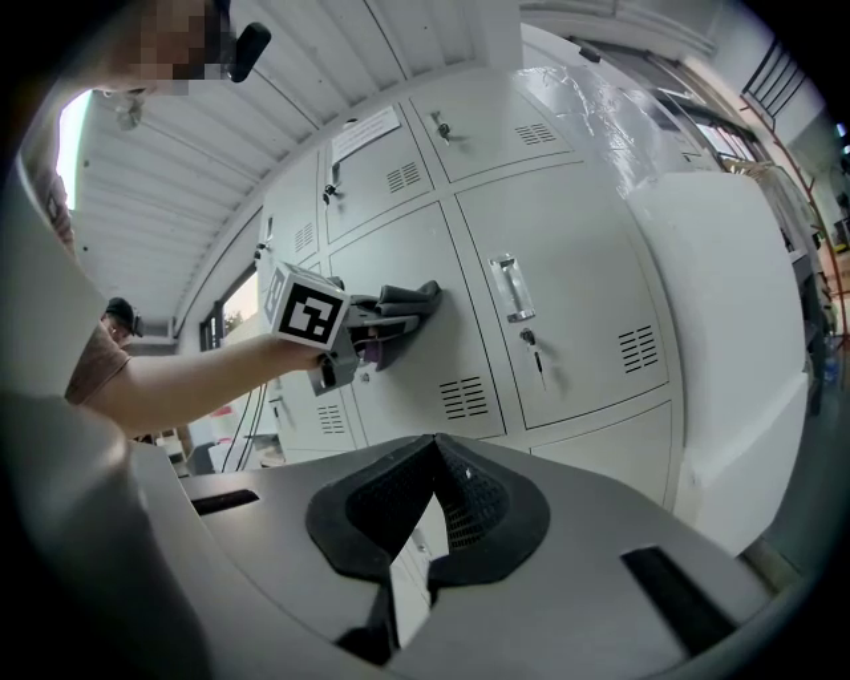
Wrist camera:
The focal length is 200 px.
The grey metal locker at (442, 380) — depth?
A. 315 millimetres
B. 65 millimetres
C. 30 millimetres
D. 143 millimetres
A
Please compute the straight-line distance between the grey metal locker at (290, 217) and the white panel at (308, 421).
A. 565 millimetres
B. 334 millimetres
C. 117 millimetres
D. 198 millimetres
A
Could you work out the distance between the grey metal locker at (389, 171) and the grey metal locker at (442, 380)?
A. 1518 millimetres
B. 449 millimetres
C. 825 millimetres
B
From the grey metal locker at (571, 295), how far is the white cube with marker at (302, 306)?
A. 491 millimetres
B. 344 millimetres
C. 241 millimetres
B
